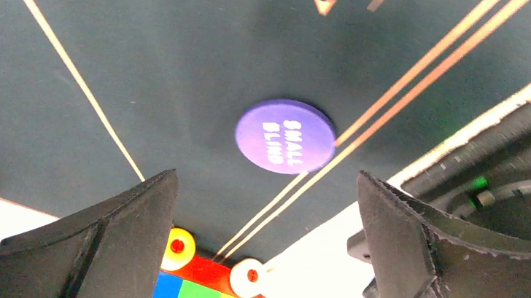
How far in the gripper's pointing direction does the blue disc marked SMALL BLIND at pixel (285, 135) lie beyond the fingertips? 0.5 inches
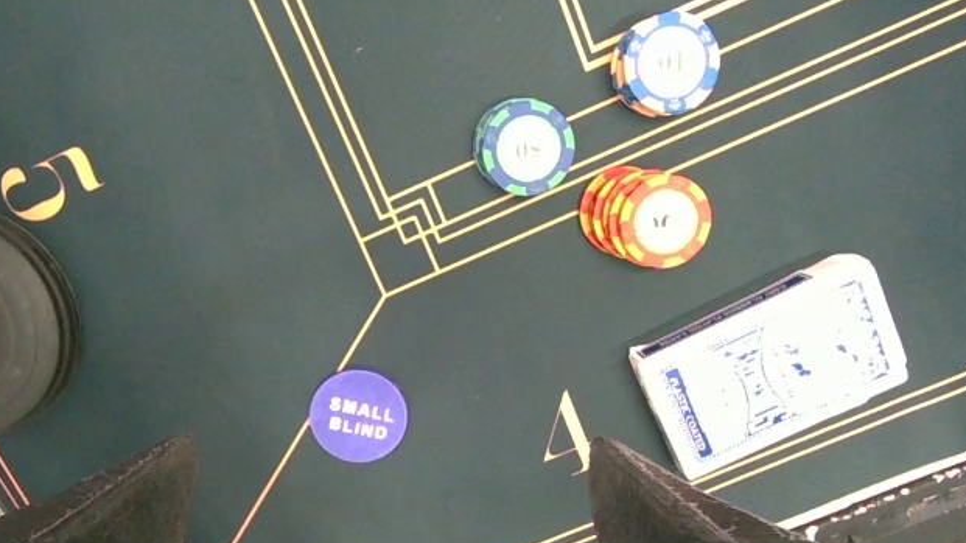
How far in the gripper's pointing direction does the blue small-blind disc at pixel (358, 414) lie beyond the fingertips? 4.3 inches
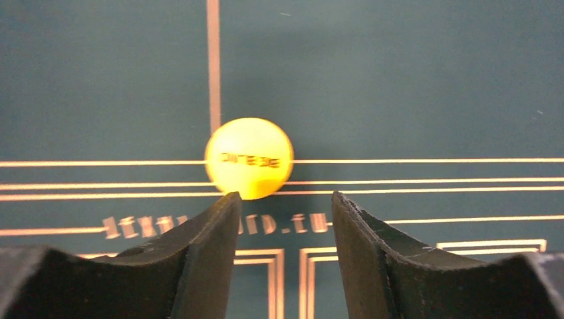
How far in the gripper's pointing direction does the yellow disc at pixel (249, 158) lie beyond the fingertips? 1.1 inches
